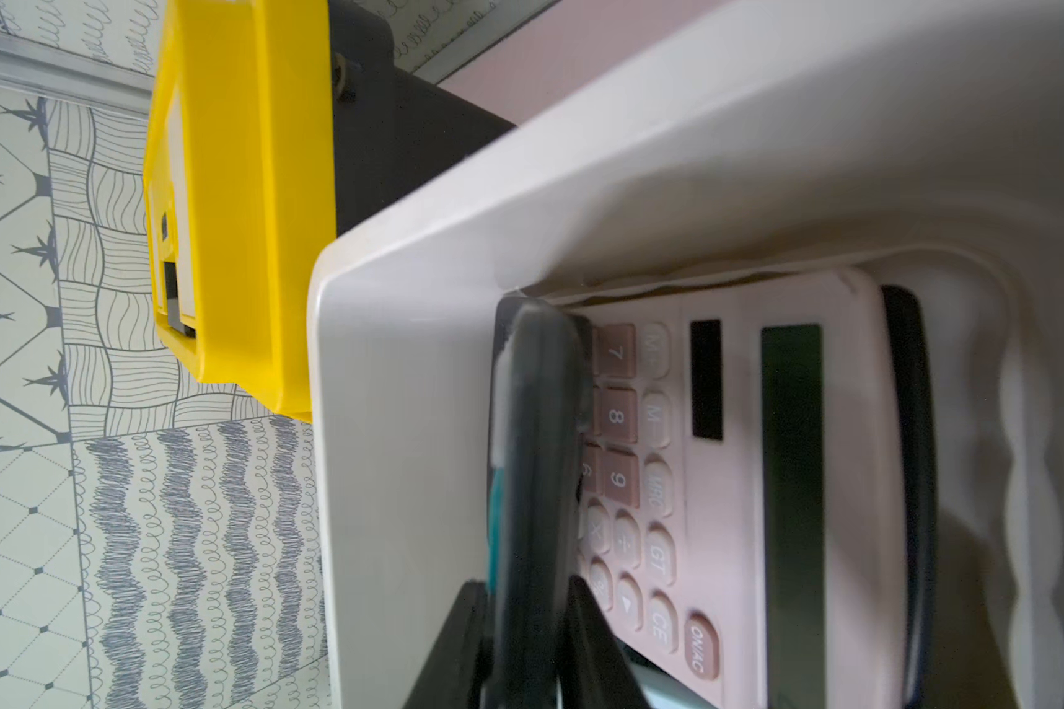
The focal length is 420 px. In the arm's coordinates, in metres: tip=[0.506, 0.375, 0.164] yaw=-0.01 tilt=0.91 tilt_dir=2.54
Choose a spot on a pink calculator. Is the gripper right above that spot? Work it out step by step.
Pink calculator: pixel (701, 483)
Where the gripper would land: (645, 534)
Gap right in the picture ≈ 0.019 m
Gap up in the picture ≈ 0.019 m
Picture right, in the arm's axes = (cos(yaw), sin(yaw)) = (cos(-0.01), sin(-0.01)) = (1.000, -0.010)
Picture up, in the arm's axes = (-sin(yaw), cos(yaw)) = (0.010, 1.000)
Move = gap right · picture right + gap up · picture up = 0.019 · (1.000, -0.010) + 0.019 · (0.010, 1.000) = (0.019, 0.019) m
New position = tip + move = (0.506, 0.375) + (0.019, 0.019) = (0.525, 0.394) m
Length of the move = √(0.019² + 0.019²) = 0.027 m
Lined up (within 0.02 m)? 0.027 ≥ 0.02, so no
